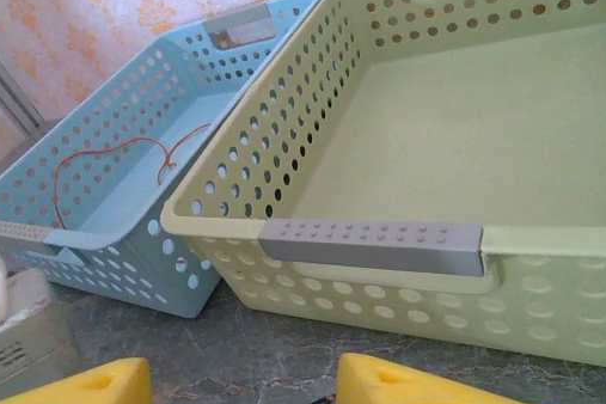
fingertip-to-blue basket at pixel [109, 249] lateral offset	left 0.070 meters
